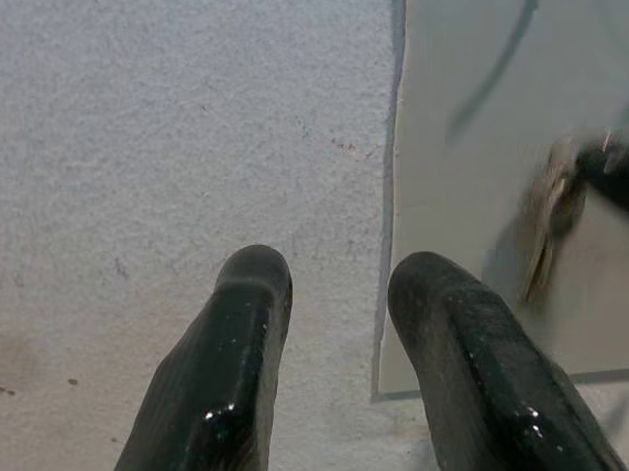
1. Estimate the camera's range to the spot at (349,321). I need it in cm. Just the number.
18.2
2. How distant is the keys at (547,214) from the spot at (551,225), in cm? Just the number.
0.5
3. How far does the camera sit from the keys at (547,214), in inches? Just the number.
6.8
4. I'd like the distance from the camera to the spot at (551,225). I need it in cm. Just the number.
17.5
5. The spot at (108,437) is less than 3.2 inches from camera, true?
no
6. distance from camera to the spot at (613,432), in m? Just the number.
0.224
